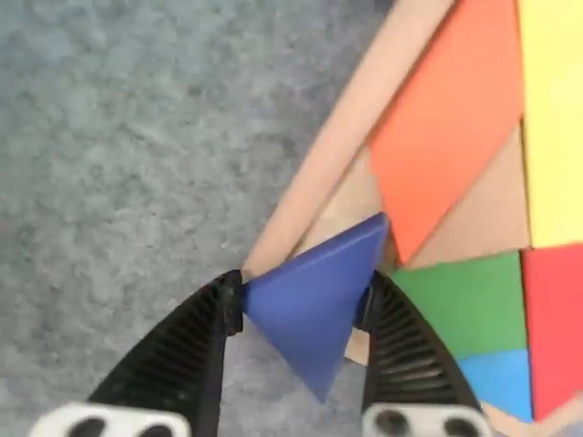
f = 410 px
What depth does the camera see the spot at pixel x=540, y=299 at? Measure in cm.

About 13.1 cm.

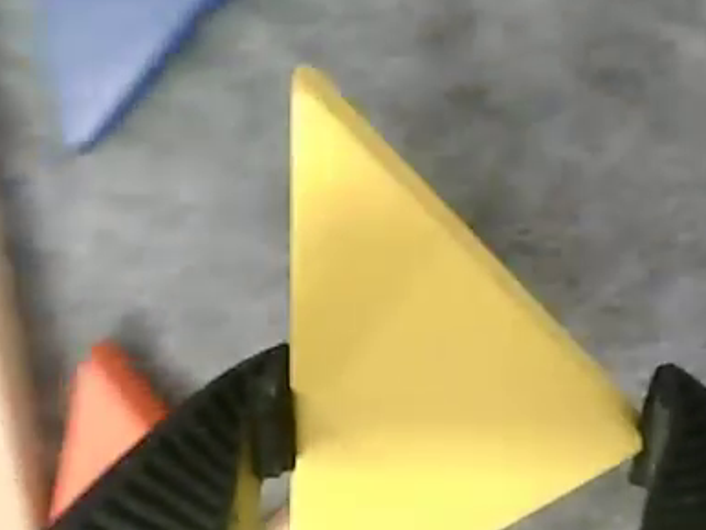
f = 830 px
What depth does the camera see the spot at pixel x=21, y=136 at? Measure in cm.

About 13.0 cm.

